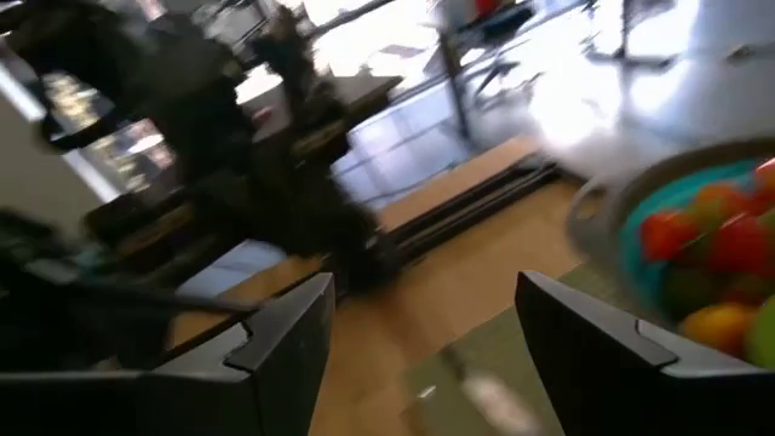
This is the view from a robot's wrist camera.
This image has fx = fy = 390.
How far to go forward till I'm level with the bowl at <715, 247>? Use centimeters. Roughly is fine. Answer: about 10 cm
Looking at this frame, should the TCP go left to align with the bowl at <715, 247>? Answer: no
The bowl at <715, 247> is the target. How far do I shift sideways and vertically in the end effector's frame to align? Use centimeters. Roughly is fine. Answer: right: 16 cm, down: 3 cm
